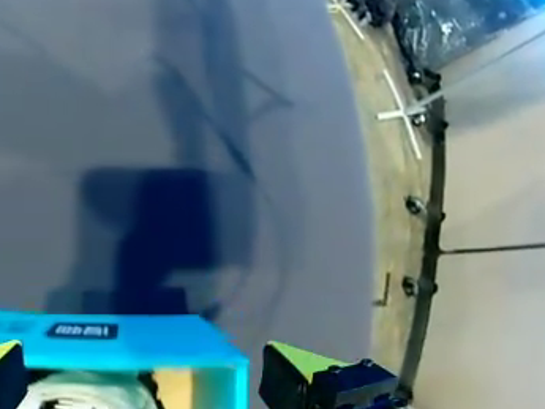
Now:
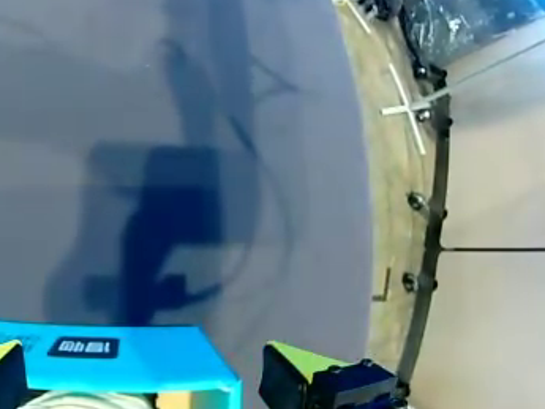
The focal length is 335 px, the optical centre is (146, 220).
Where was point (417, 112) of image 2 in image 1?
[413, 117]
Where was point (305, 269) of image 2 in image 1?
[304, 259]
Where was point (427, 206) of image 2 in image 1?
[425, 209]
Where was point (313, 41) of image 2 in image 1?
[304, 40]
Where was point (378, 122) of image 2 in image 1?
[374, 127]
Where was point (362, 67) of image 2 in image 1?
[356, 74]
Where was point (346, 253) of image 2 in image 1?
[344, 243]
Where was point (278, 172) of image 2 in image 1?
[273, 164]
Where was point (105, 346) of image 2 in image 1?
[103, 330]
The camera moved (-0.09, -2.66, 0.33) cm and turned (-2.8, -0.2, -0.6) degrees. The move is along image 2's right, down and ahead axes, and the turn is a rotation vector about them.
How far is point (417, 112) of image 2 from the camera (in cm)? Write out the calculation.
In image 1: (413, 117)
Lens distortion: too large to triangulate
Estimated depth ≈ 119.8 cm
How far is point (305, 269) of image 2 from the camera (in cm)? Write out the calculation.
In image 1: (304, 259)
Lens distortion: too large to triangulate
Estimated depth ≈ 34.6 cm
